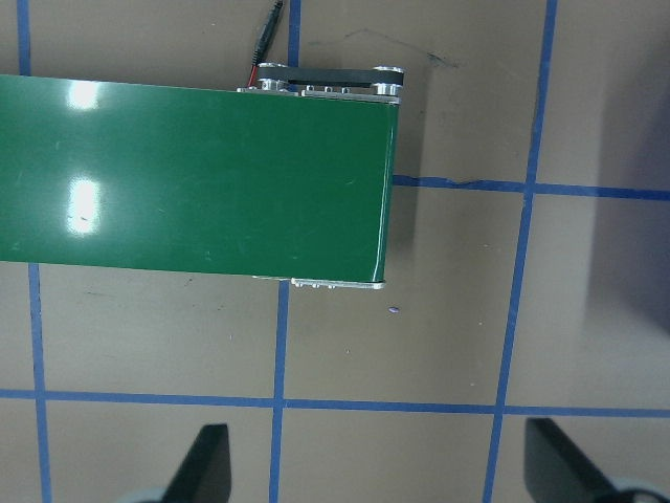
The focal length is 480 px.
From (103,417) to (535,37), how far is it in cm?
57.5

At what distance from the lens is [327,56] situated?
448 mm

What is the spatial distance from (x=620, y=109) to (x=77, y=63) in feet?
1.687

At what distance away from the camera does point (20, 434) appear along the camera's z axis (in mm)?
506

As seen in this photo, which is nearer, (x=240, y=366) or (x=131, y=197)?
(x=131, y=197)

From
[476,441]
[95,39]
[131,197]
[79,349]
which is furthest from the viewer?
[476,441]

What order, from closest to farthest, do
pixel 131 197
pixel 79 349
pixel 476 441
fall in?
pixel 131 197 → pixel 79 349 → pixel 476 441

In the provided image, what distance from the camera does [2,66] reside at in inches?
17.18

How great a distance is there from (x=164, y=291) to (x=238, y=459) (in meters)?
0.199

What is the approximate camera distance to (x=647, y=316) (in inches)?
20.25

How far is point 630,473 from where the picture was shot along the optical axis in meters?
0.550

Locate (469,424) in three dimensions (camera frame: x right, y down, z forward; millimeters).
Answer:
(142, 190, 528)

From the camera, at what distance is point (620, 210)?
0.491 meters

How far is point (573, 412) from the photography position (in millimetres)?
532

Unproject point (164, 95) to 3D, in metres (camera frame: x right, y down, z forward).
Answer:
(-0.138, -0.123, 0.384)

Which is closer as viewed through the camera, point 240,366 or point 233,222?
point 233,222

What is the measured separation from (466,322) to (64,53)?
1.519 ft

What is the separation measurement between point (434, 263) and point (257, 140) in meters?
0.217

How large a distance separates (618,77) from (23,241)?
1.827ft

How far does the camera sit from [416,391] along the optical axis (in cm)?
51.7

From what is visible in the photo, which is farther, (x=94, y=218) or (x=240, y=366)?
(x=240, y=366)

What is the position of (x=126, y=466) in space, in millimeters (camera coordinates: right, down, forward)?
(-229, 232, 519)

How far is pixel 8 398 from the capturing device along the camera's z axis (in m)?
0.498
